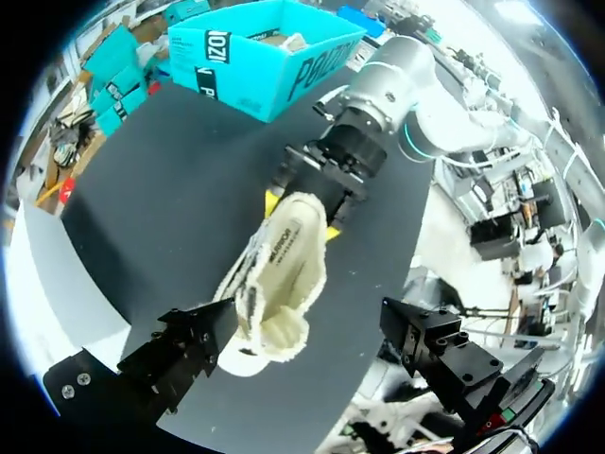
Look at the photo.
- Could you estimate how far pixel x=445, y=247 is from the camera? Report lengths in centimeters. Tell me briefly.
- The distance between the lens and pixel x=445, y=247 is 153.2 cm.
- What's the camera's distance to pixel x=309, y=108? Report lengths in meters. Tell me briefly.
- The distance from the camera to pixel x=309, y=108 is 0.368 m.
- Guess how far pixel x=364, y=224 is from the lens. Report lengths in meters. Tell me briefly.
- From the lens, pixel x=364, y=224 is about 0.347 m away.
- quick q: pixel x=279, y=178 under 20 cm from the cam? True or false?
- False
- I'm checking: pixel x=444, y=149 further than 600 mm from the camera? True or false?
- False
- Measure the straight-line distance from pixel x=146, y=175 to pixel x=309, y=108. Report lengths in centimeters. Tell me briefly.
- Taking depth into account, pixel x=146, y=175 and pixel x=309, y=108 are 34.3 cm apart.
